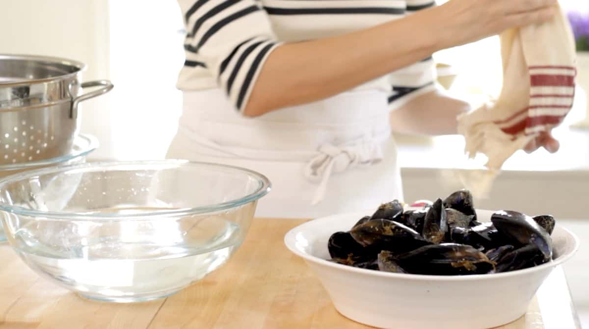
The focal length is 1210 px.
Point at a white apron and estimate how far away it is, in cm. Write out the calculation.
Position in the image: (300, 150)
Edges: (178, 129), (397, 166)
Size in pixels = √((397 - 178)² + (166 - 129)²) = 222 px
Physical size ≈ 34.1 cm
Distance from the camera = focal length × physical size / size in pixels = 1210 × 34.1 / 222 = 185.9 cm
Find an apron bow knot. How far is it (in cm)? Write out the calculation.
Position in the image: (339, 162)
Edges: (307, 178), (379, 143)
Size in pixels = √((379 - 307)² + (178 - 143)²) = 80 px
Physical size ≈ 12.2 cm
Distance from the camera = focal length × physical size / size in pixels = 1210 × 12.2 / 80 = 184.5 cm
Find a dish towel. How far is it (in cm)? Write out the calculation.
Position in the image: (524, 92)
Edges: (475, 182), (567, 20)
Size in pixels = √((567 - 475)² + (182 - 20)²) = 186 px
Physical size ≈ 27.4 cm
Distance from the camera = focal length × physical size / size in pixels = 1210 × 27.4 / 186 = 178.2 cm
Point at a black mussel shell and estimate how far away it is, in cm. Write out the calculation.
Position in the image: (445, 261)
Edges: (395, 258), (494, 263)
Size in pixels = √((494 - 395)² + (263 - 258)²) = 99 px
Physical size ≈ 10.0 cm
Distance from the camera = focal length × physical size / size in pixels = 1210 × 10.0 / 99 = 122.2 cm
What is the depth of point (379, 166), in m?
1.931
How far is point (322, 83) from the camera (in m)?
1.727
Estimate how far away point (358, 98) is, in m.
1.875
